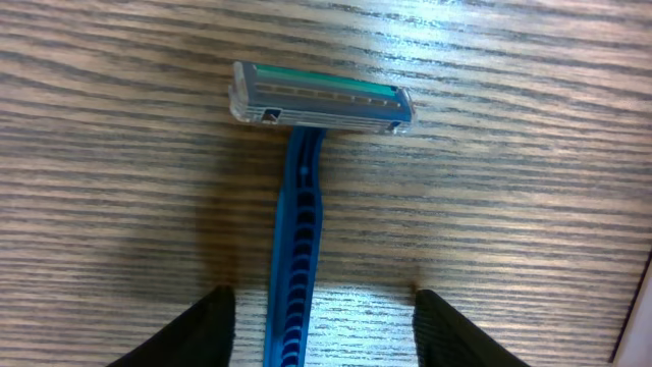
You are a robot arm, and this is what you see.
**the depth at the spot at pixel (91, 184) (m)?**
The camera sees the spot at pixel (91, 184) at a depth of 0.088 meters.

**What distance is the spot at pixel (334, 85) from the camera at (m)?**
The spot at pixel (334, 85) has a depth from the camera of 0.073 meters.

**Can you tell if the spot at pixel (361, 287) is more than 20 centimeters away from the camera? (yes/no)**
No.

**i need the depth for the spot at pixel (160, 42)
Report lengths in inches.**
The distance between the lens and the spot at pixel (160, 42) is 3.1 inches.

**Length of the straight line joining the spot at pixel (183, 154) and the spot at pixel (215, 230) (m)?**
The estimated distance from the spot at pixel (215, 230) to the spot at pixel (183, 154) is 0.023 meters.

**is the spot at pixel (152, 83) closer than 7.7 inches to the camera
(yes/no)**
Yes.

